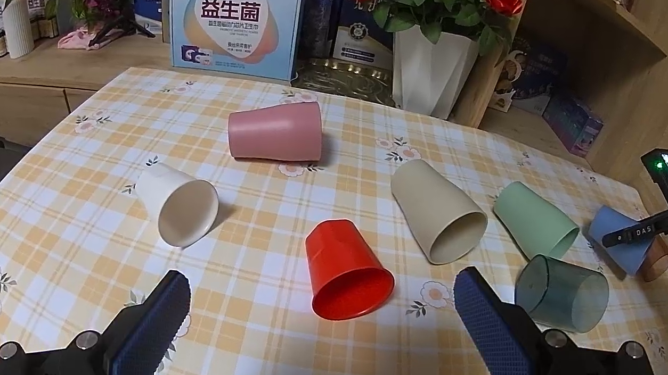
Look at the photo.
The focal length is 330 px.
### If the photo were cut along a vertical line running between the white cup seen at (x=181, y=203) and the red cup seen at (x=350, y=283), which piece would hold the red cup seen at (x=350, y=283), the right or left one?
right

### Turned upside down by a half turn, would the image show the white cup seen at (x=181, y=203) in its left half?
no

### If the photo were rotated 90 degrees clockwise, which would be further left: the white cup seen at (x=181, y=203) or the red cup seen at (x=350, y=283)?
the red cup

